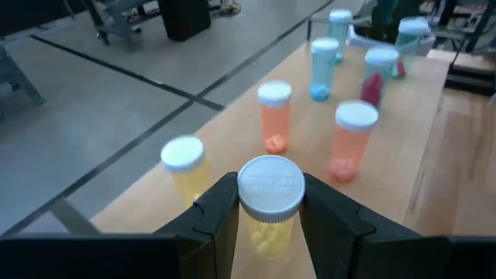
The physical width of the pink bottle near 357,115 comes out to 23 mm.
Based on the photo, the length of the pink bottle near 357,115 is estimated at 65 mm.
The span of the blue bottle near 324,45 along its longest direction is 66 mm.
